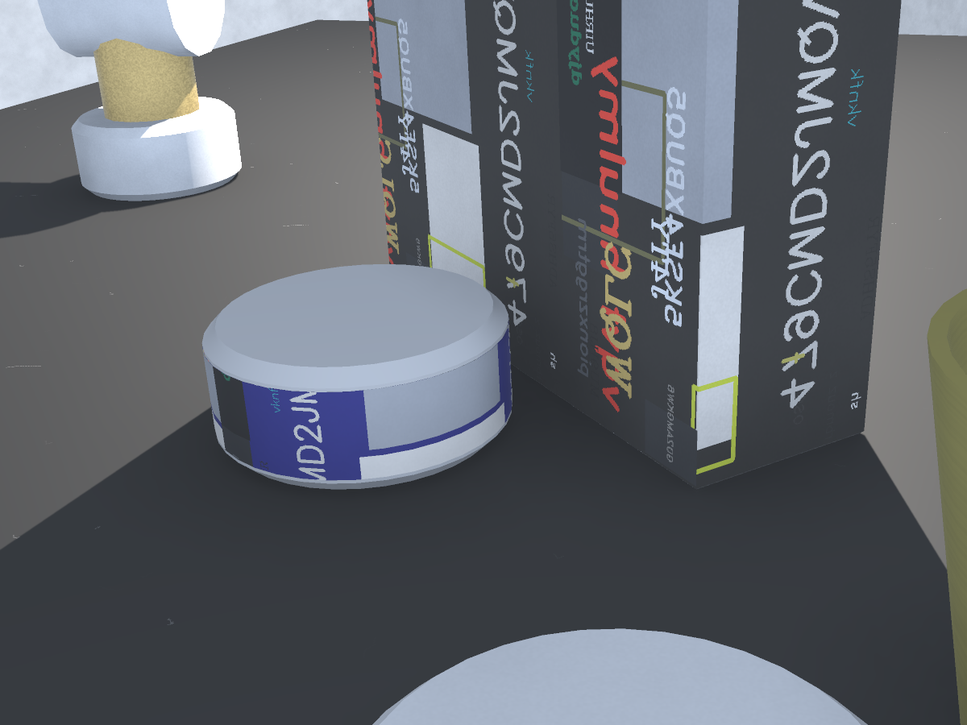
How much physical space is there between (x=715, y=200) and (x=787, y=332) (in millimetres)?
45

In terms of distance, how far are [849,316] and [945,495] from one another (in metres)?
0.124

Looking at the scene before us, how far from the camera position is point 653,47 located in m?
0.282

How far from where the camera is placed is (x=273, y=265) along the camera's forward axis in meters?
0.487

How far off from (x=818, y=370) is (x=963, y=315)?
10.9cm

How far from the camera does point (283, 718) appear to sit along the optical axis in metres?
0.238

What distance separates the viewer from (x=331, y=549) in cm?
29.3

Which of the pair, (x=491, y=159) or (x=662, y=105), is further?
(x=491, y=159)

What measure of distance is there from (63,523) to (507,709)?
168 mm

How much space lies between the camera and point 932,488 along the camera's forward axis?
0.305 metres

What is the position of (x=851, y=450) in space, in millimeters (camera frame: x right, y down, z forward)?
(98, 23, 325)

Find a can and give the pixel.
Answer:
[359, 374]

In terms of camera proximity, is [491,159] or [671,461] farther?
[491,159]

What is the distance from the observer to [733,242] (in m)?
0.287

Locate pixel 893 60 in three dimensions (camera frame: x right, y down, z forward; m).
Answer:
(0.098, -0.072, 0.292)

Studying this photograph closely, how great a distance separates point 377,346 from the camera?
1.036 feet

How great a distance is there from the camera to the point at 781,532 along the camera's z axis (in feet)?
0.952

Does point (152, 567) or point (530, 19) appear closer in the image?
point (152, 567)
